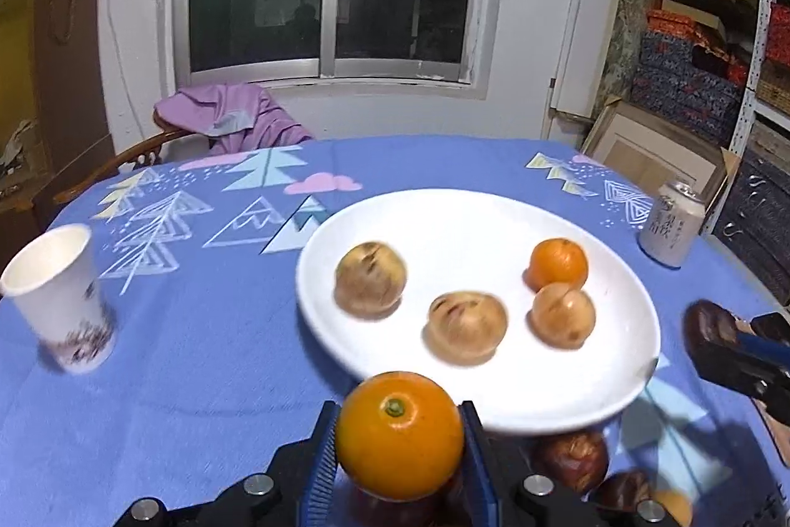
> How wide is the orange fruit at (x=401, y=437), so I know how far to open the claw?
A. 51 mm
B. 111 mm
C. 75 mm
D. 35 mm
D.
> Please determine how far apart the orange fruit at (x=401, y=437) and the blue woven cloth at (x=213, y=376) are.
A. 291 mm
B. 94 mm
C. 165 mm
C.
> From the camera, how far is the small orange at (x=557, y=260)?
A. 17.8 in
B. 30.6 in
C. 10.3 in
C.
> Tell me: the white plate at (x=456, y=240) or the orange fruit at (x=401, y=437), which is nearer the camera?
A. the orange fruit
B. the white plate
A.
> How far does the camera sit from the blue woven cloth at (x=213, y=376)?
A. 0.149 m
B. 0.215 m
B.
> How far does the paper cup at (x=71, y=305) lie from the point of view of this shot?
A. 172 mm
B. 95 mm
A.
